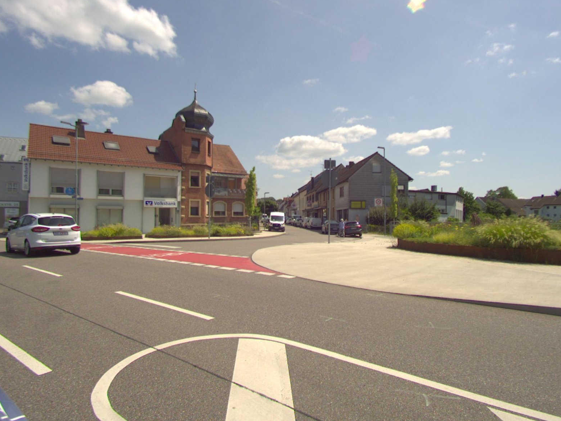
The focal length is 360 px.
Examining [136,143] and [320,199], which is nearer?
[136,143]

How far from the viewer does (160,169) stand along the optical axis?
32763mm

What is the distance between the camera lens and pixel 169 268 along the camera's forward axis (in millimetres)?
10113

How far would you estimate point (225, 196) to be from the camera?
39028 millimetres

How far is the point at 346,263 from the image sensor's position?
409 inches

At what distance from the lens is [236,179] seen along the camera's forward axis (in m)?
41.6

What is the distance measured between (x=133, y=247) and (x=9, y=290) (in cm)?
1149

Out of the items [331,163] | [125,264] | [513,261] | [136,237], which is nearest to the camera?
[513,261]

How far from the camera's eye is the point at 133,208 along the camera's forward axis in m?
32.4

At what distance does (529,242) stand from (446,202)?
56690 mm

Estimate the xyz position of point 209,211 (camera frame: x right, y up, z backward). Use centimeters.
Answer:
(-743, -6, -3738)

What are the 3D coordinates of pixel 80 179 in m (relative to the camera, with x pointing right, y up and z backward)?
(-16.61, 2.46, -29.64)

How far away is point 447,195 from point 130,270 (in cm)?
6164

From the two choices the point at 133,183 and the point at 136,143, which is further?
the point at 136,143

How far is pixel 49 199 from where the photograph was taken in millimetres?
28479

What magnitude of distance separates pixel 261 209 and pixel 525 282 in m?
60.9

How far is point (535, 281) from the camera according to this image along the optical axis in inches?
274

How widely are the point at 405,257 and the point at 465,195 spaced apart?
7470 centimetres

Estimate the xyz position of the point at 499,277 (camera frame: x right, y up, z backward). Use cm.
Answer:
(467, -139, -779)

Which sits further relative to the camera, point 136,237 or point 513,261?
point 136,237

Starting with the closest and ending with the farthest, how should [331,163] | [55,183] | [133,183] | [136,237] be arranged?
[331,163] → [136,237] → [55,183] → [133,183]

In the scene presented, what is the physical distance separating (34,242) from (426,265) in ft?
41.7

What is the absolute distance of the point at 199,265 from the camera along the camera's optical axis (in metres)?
10.7
